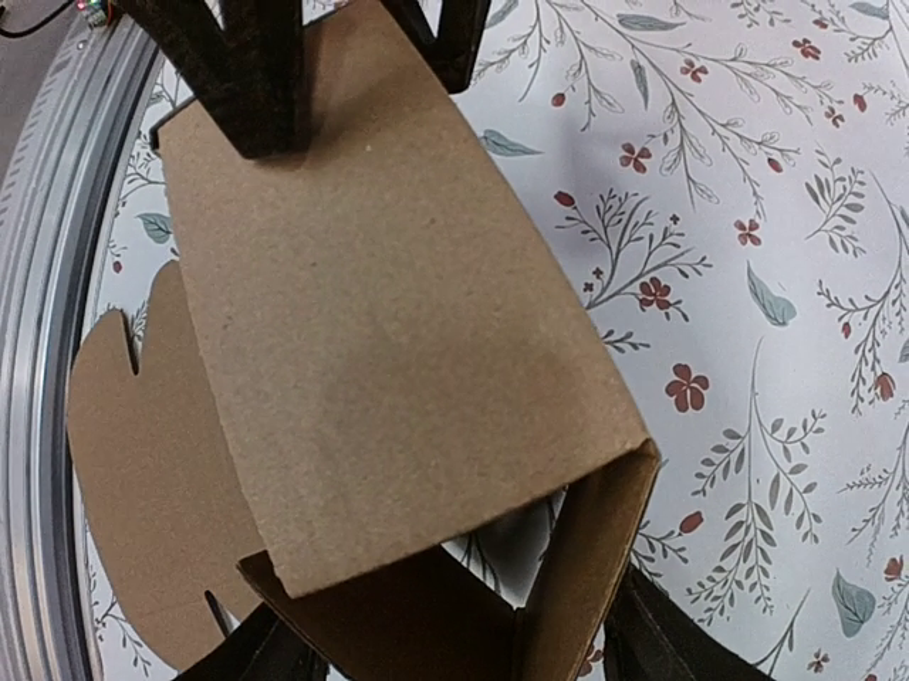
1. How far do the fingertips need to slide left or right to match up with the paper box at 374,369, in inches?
left 0.5
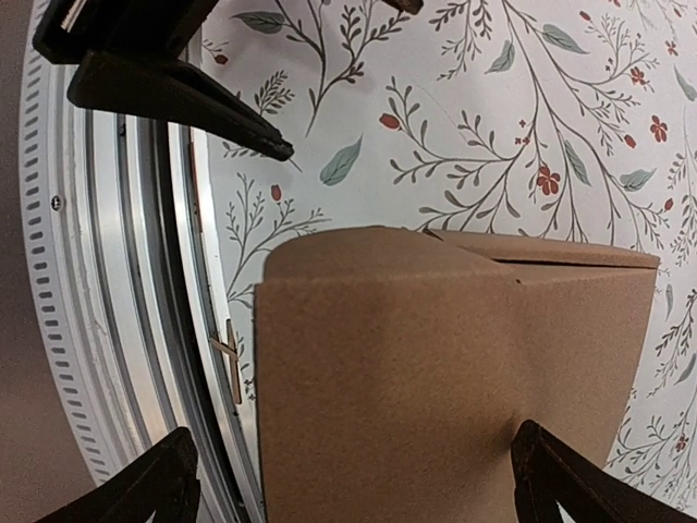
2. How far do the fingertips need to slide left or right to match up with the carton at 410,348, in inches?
right 0.5
